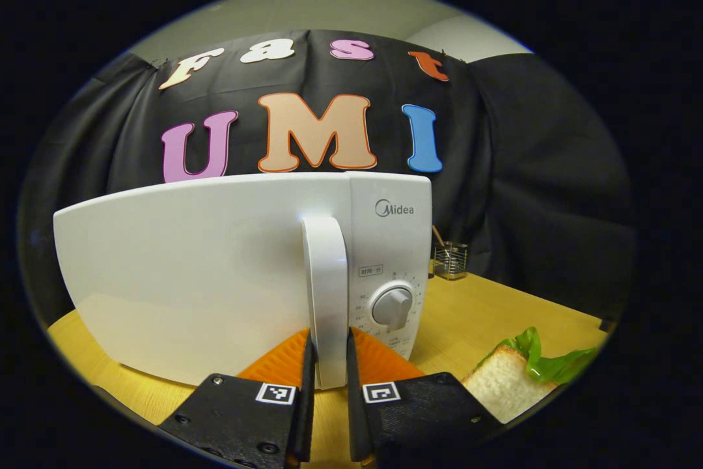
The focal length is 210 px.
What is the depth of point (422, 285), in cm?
15.5
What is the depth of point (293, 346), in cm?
10.7
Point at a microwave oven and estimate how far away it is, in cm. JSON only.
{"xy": [198, 273], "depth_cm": 11.4}
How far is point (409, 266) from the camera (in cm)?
14.8
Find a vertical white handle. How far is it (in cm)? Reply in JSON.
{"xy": [326, 286], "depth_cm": 10.2}
